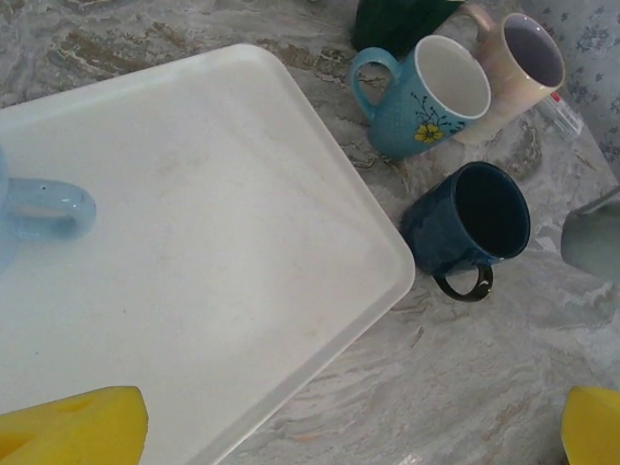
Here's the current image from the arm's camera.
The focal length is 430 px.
Which way should the end effector shift to line up with the dark blue glazed mug, left or right?
Right
Sideways, where's the white plastic tray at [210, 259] compared to the fingertips?
Left: 107 mm
Approach-axis distance from fingertips to the dark blue glazed mug, please.
324 mm
